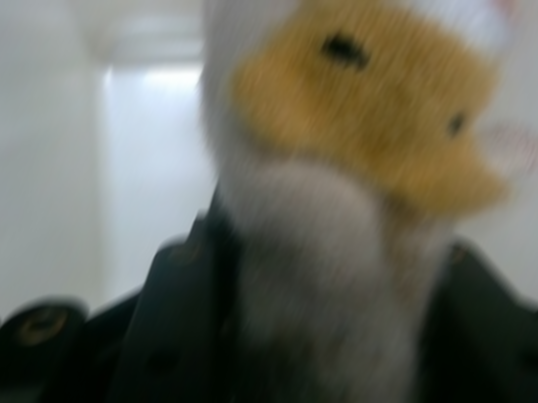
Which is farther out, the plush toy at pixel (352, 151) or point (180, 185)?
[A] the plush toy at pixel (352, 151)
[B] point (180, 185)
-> [B]
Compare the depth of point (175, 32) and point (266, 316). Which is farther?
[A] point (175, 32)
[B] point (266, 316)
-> [A]
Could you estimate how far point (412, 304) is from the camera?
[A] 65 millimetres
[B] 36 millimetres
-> [A]
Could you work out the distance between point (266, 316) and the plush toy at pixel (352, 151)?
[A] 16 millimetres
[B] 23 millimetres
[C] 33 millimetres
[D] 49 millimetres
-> [C]
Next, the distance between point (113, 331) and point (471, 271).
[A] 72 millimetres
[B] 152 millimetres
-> [A]
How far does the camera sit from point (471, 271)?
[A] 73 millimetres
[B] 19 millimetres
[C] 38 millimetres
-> [A]
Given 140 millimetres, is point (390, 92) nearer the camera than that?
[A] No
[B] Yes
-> [B]
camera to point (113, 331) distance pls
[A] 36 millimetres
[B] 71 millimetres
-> [B]
